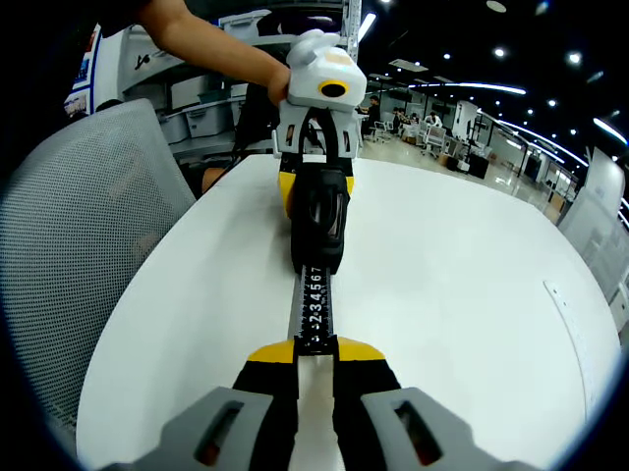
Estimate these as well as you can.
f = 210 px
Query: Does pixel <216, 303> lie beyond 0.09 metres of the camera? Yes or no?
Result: Yes
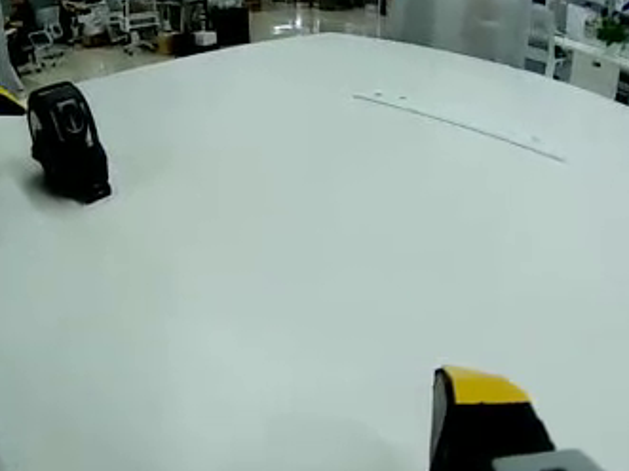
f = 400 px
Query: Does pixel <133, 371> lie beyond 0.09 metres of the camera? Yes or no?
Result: Yes
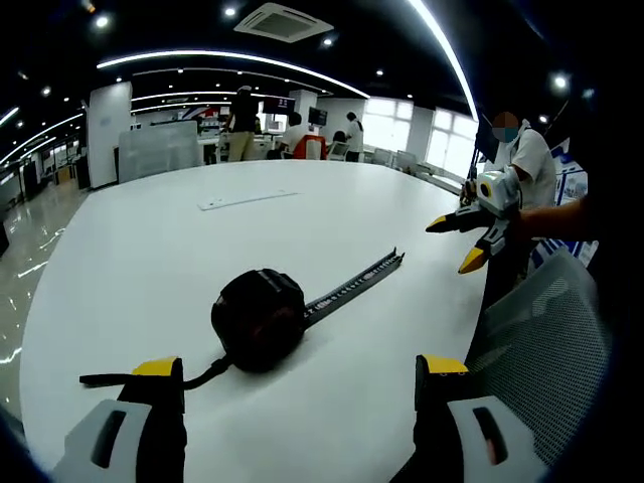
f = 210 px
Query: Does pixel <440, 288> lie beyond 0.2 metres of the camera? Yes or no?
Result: Yes
